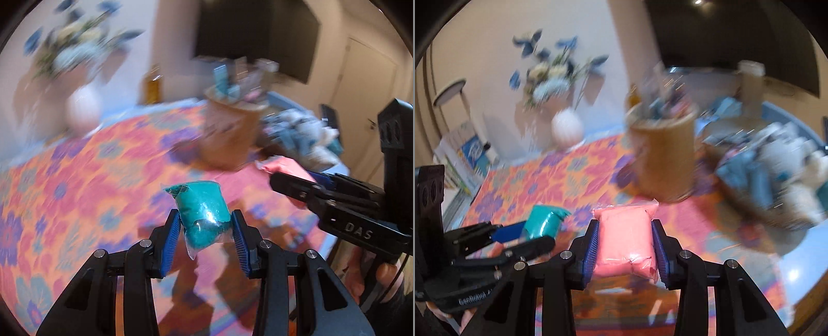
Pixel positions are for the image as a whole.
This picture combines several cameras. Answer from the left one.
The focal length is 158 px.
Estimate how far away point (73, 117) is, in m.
0.239
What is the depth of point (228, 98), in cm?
19.6
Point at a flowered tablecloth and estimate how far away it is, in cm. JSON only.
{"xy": [90, 176], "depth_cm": 21.6}
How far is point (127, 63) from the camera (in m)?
0.328
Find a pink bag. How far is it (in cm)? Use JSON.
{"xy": [279, 165], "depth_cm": 13.6}
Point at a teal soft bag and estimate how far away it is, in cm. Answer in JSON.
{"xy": [203, 209], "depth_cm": 10.6}
